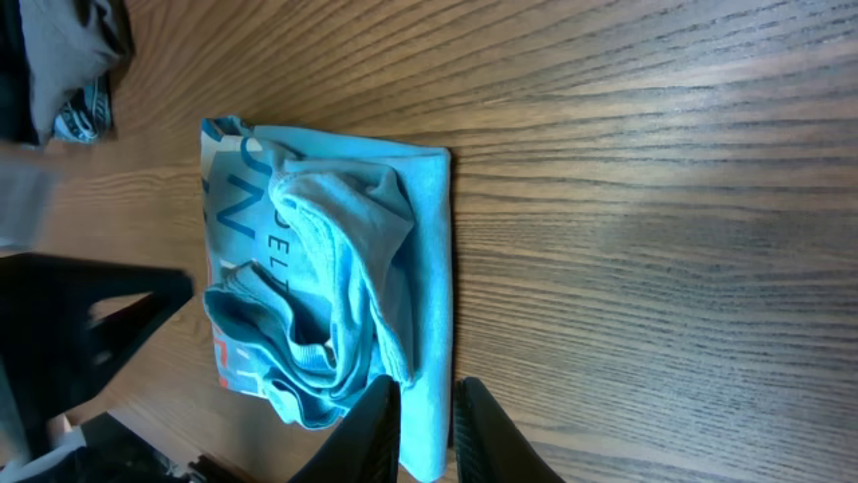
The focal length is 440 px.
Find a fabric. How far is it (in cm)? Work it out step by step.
Pixel: (296, 317)
Opposite edges: (326, 133), (326, 425)
Apparent size = 425 − 133 = 292 px
True size ≈ 19.1 cm
Distance = focal length × true size / apparent size = 440 × 19.1 / 292 = 28.8 cm
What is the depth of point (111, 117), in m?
0.448
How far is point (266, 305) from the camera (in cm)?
28.6
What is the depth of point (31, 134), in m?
0.441
